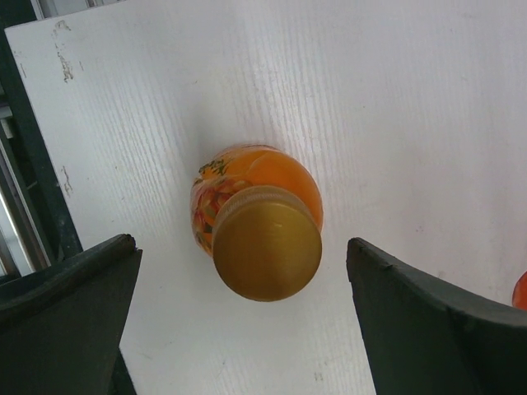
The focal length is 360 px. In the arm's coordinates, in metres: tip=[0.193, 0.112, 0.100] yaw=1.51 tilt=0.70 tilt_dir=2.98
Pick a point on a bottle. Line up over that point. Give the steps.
Bottle: at (255, 193)
Spot straight below the gripper: (240, 242)
Offset right in the picture ≈ 0.005 m
Offset up in the picture ≈ 0.023 m
Picture right, in the arm's axes = (cos(yaw), sin(yaw)) = (cos(1.51), sin(1.51)) = (0.061, 0.998)
Picture up, in the arm's axes = (-sin(yaw), cos(yaw)) = (-0.998, 0.061)
Move = offset right * picture right + offset up * picture up = 0.005 * (0.061, 0.998) + 0.023 * (-0.998, 0.061) = (-0.023, 0.006) m
Goal = tip + move = (0.193, 0.112) + (-0.023, 0.006) = (0.170, 0.118) m
Distance to move = sqrt((-0.023)^2 + 0.006^2) = 0.024 m
Lined up before moving (within 0.02 m)? 0.024 >= 0.02, so no
